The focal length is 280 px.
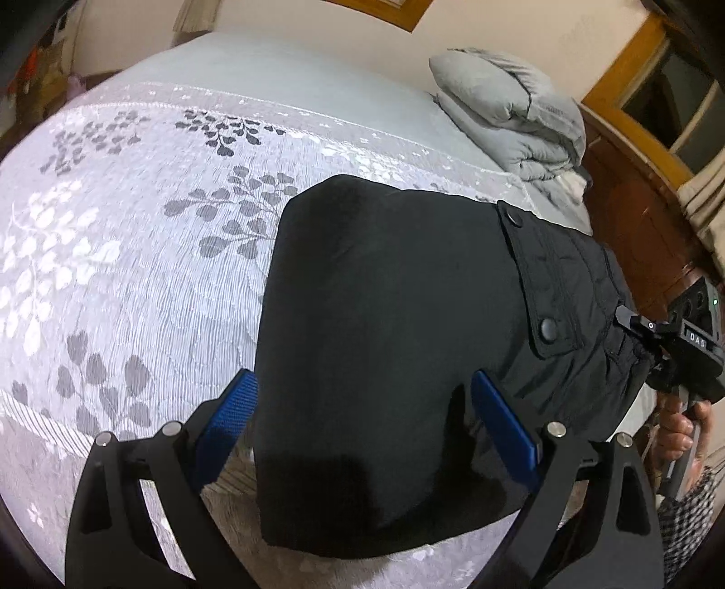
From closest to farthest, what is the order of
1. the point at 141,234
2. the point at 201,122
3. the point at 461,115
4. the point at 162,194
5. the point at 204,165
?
the point at 141,234, the point at 162,194, the point at 204,165, the point at 201,122, the point at 461,115

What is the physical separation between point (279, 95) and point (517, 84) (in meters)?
0.918

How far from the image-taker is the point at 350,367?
0.448 ft

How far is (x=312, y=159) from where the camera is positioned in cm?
37.1

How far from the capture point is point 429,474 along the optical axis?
11.5 cm

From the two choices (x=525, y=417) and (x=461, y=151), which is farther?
(x=461, y=151)

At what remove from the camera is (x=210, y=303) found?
0.183 meters

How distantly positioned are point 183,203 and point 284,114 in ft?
1.134

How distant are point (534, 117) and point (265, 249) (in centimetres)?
105.2

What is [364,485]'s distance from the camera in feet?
0.362

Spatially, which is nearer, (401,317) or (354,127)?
(401,317)

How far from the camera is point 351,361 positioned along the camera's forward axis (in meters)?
0.138

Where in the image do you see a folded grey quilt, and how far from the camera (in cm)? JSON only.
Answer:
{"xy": [512, 113], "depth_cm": 75.5}

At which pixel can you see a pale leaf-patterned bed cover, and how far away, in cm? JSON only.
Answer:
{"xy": [136, 249], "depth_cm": 17.2}

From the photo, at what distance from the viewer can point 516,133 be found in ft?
2.663

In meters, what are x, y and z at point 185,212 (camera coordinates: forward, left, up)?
(0.214, 0.168, 0.080)

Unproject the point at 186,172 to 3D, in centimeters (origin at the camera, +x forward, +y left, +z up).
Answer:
(24.4, 19.9, 14.0)

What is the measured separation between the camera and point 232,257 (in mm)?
213
